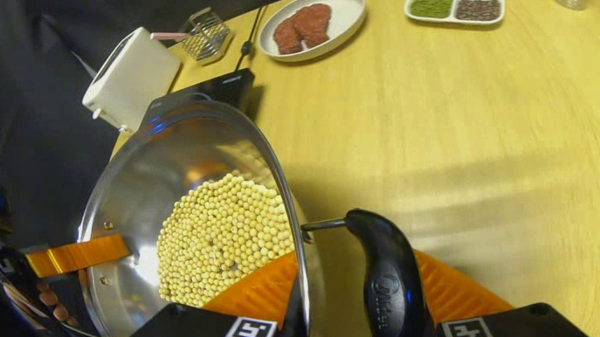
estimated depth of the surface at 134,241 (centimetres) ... 24.4
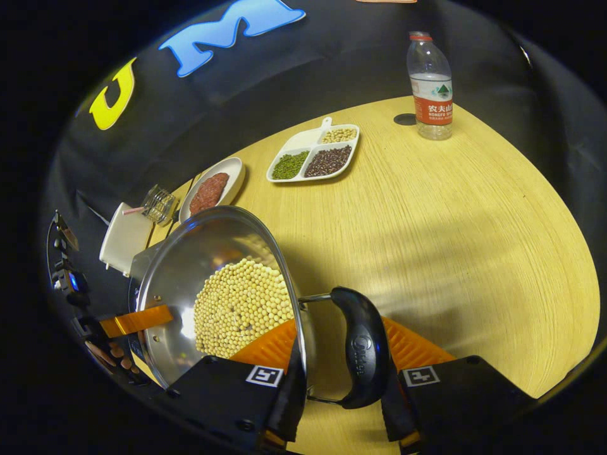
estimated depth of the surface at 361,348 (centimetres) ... 7.3
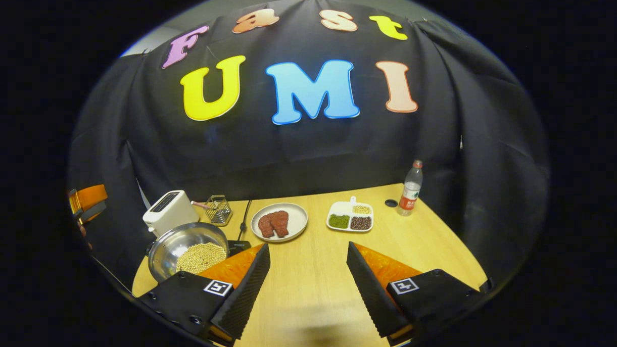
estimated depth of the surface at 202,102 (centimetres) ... 52.5
